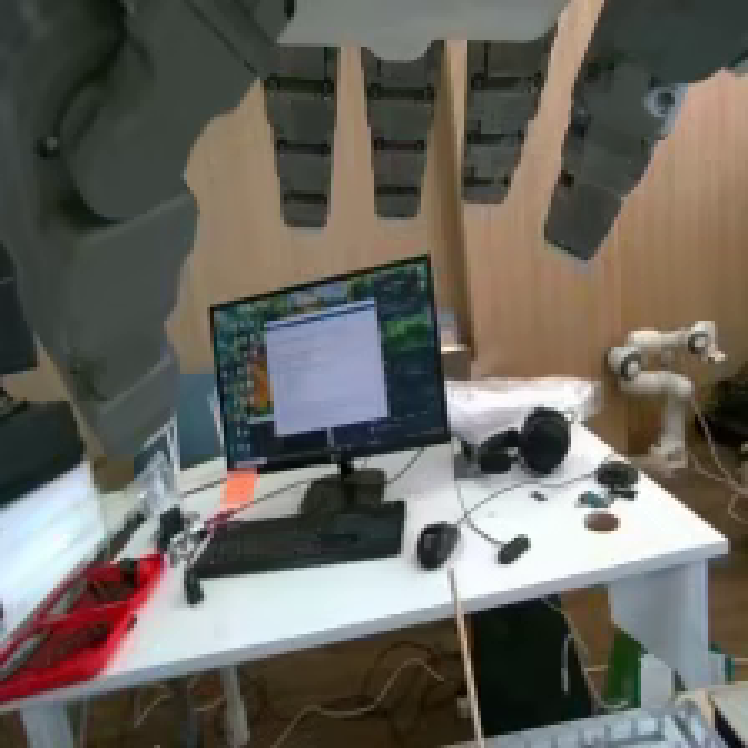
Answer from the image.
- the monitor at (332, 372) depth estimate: 1.07 metres.
